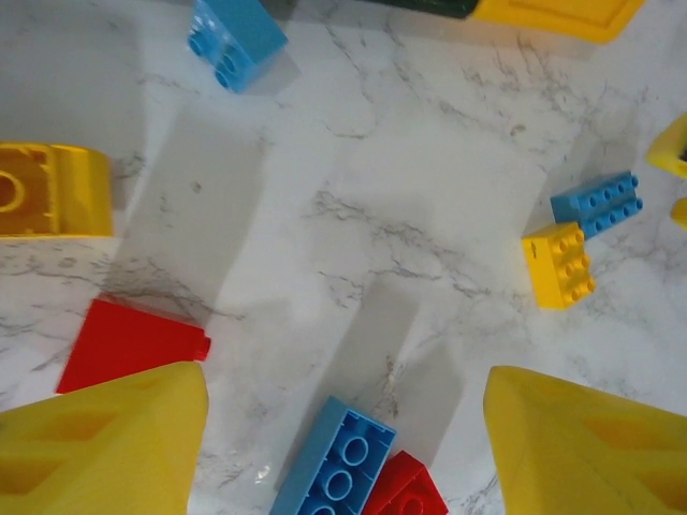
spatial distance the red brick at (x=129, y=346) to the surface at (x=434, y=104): 19.6 centimetres
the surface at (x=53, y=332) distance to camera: 15.7 centimetres
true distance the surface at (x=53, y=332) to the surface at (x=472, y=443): 22.3 centimetres
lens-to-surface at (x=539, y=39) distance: 27.8 centimetres
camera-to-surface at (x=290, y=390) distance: 19.8 centimetres
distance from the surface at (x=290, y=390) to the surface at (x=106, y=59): 16.1 centimetres
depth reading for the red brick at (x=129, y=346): 14.0 centimetres
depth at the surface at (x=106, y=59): 16.6 centimetres
